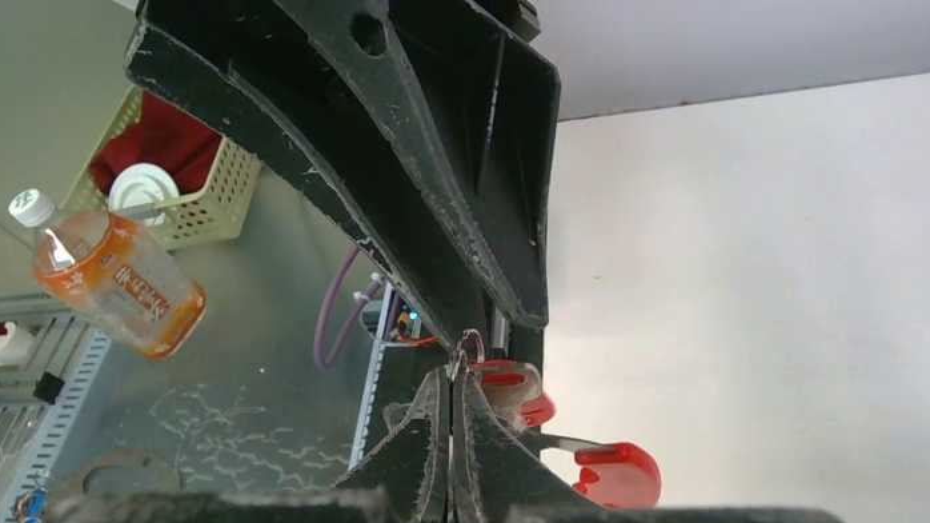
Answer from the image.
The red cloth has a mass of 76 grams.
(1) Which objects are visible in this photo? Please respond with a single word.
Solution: Bottle
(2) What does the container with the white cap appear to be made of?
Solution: Clear plastic
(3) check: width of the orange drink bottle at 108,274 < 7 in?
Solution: yes
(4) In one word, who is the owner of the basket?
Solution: Unknown
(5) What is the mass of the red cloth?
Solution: The mass of the red cloth is 76 grams.
